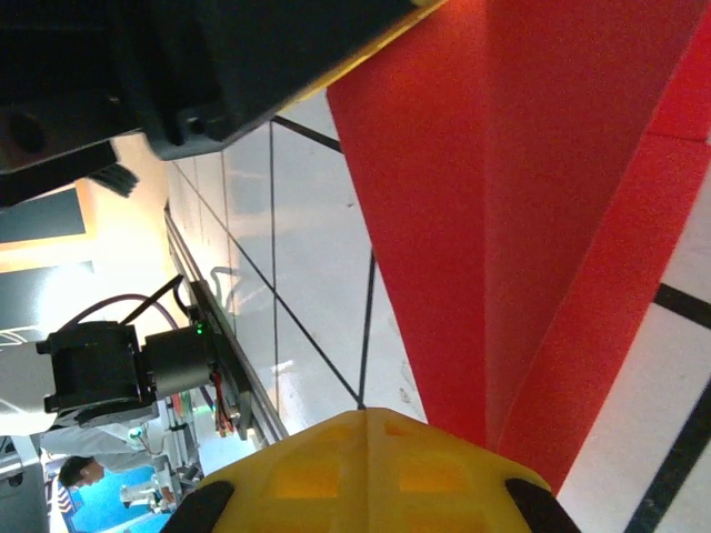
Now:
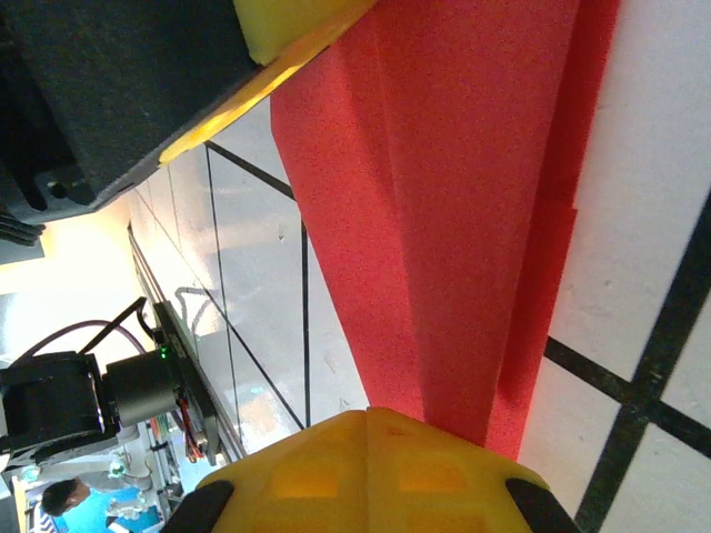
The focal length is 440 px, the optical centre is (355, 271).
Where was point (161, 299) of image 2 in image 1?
[197, 277]
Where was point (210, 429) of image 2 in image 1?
[243, 403]
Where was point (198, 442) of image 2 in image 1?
[230, 416]
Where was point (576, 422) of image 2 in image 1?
[678, 362]
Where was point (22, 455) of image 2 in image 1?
[68, 415]
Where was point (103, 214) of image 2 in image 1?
[142, 196]
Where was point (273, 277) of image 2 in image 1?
[337, 246]
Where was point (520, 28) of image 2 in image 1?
out of view
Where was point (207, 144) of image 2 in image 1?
[272, 120]
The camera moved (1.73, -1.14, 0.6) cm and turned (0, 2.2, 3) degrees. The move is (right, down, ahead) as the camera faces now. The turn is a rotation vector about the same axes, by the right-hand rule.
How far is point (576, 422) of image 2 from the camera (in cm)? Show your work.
In image 1: (678, 362)
Lens distortion: small
Without the rotation = (678, 362) rotated by (0, -2.2, -3) degrees = (657, 343)
Shift in x = 657 − 576 = 81 px
Pixels from centre = 657 − 355 = 302 px
Depth = (focal length × move right − pixels from centre × move ahead) / shift = (440 × 1.73 − 302 × 0.6) / 81 = (761.2 − 181.2) / 81 = 580 / 81 = 7.2 cm
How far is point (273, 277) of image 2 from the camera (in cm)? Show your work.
In image 1: (337, 246)
Lens distortion: small
Without the rotation = (337, 246) rotated by (0, -2.2, -3) degrees = (319, 247)
Shift in x = 319 − 273 = 46 px
Pixels from centre = 319 − 355 = -36 px
Depth = (focal length × move right − pixels from centre × move ahead) / shift = (440 × 1.73 − (-36) × 0.6) / 46 = (761.2 − (-21.6)) / 46 = 782.8 / 46 = 17.0 cm
